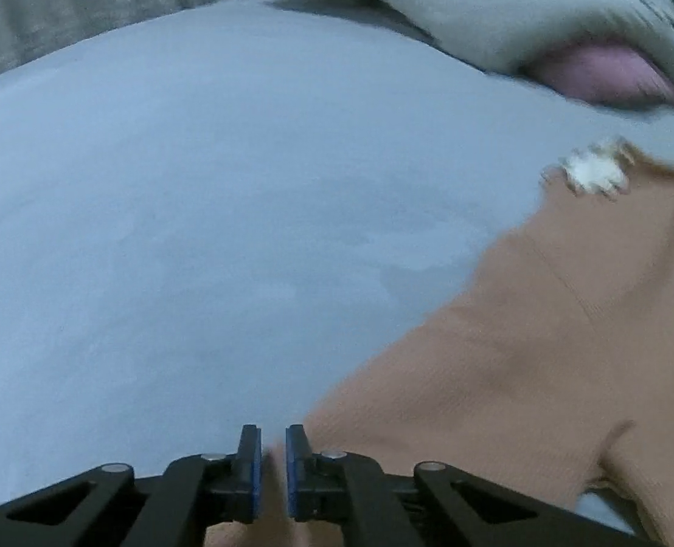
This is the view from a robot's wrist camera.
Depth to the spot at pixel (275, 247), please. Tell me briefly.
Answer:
I'd estimate 26.0 centimeters.
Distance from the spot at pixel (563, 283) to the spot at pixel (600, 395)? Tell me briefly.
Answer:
Straight line: 7.1 centimeters.
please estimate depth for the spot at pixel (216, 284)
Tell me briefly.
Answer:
23.9 centimeters from the camera.
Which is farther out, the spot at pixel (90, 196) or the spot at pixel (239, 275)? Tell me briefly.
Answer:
The spot at pixel (90, 196) sits farther back.
